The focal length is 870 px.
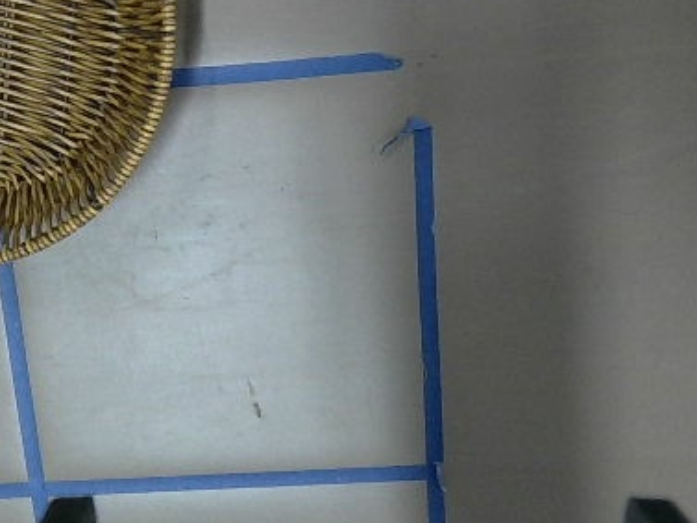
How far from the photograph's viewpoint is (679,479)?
0.522 m

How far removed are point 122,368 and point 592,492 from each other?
285mm

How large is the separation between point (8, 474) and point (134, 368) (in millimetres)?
106

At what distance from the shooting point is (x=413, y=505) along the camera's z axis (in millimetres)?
523

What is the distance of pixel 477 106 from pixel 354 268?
4.35 inches

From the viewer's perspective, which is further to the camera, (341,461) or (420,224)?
(341,461)

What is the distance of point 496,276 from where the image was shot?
1.599 feet

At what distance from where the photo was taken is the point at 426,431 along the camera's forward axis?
0.511 m

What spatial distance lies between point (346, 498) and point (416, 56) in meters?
0.261

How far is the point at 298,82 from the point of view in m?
0.456

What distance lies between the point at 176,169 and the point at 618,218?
0.242m

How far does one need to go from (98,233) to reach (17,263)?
0.168ft

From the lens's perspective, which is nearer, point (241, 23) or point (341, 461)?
point (241, 23)

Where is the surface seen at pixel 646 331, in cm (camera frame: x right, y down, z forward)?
(16.5, 3.9, 49.7)

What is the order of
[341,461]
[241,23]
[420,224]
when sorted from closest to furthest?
[241,23]
[420,224]
[341,461]

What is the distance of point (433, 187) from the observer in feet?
1.552

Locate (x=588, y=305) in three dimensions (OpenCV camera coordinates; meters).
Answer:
(0.133, 0.024, 0.493)

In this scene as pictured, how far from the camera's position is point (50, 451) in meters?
0.510

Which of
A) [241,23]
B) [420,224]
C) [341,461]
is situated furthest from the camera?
[341,461]

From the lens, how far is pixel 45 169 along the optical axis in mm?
456

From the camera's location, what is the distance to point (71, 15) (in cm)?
43.8

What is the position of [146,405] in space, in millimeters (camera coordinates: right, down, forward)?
(-119, 85, 504)

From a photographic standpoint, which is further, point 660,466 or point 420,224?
point 660,466
